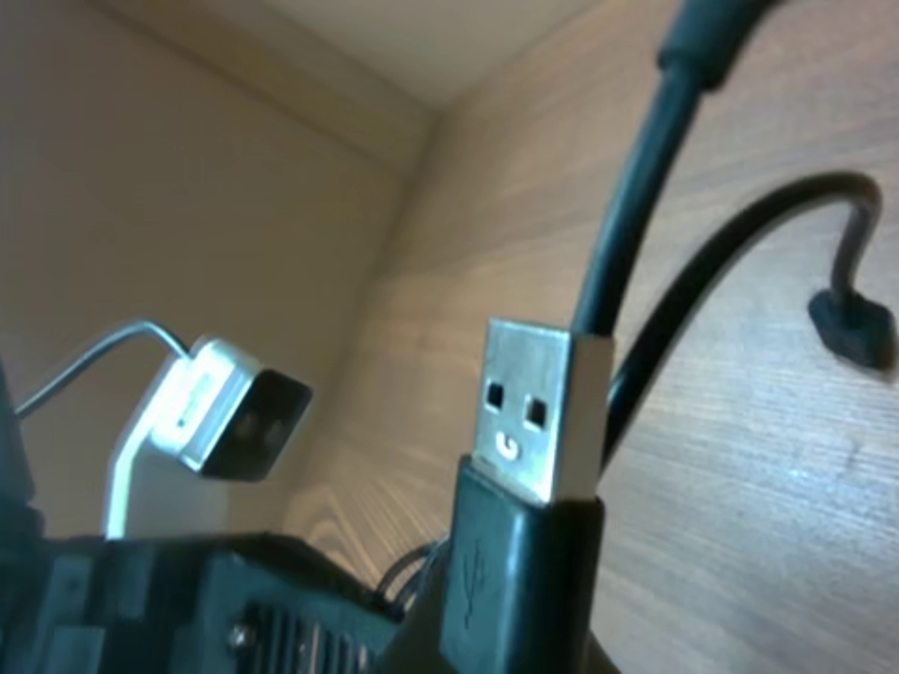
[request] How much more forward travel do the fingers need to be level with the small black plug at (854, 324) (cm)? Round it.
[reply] 16 cm
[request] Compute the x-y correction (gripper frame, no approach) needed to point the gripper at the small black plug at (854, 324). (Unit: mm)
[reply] right: 149 mm, down: 30 mm
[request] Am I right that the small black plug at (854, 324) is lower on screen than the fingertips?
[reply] no
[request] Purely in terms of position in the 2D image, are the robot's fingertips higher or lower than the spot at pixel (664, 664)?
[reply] higher
